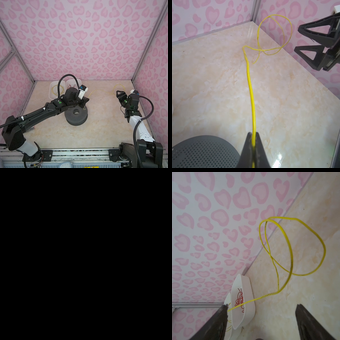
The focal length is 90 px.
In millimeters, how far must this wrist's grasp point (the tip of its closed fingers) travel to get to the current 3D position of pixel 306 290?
221

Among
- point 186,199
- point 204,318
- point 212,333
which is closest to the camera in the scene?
point 212,333

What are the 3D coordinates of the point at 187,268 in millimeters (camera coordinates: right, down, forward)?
(-407, 68, 584)

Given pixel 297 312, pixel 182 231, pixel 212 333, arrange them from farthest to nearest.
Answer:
pixel 182 231 → pixel 297 312 → pixel 212 333

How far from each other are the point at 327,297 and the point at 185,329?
0.974 m

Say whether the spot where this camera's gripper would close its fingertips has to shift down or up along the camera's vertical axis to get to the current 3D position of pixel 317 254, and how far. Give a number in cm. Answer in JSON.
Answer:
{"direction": "up", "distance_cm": 5.5}

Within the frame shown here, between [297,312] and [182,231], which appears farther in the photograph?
[182,231]

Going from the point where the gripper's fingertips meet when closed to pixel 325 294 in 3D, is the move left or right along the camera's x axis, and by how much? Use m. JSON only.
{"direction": "right", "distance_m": 0.164}

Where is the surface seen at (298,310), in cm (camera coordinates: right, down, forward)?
(4.0, 4.8, 8.6)

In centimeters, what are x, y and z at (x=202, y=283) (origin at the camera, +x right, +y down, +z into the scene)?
(-38.4, 18.4, 69.5)

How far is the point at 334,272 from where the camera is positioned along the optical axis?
211 mm

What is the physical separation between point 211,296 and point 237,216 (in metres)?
0.705

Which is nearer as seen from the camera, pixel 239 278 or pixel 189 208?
pixel 189 208

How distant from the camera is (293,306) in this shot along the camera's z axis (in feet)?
0.928

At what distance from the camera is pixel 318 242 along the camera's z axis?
10.27 inches

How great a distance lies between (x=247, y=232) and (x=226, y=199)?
0.165m

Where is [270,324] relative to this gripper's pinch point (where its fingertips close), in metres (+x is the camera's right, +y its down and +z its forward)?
(0.050, 0.190, 0.255)

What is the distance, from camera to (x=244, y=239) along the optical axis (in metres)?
0.511

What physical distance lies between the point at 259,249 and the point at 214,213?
292 mm

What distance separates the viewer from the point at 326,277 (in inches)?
8.79

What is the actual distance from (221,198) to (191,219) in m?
0.155

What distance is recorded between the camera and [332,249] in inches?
8.90

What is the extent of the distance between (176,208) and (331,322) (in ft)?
1.936

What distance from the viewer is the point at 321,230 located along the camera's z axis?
0.259 m

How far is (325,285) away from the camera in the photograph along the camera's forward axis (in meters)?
0.221

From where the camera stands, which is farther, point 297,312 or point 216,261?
point 216,261

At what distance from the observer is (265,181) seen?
358 mm
